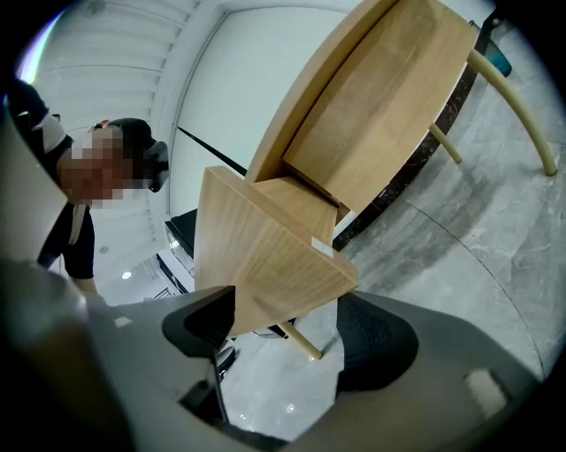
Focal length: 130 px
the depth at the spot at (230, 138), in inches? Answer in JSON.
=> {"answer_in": 44.0}
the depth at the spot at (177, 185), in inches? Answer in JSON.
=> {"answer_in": 67.3}
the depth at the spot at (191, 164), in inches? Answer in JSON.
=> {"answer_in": 55.7}
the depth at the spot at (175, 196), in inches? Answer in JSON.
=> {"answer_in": 72.6}
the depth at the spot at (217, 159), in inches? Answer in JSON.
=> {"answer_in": 48.5}
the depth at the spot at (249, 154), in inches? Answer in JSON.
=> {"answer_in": 44.3}
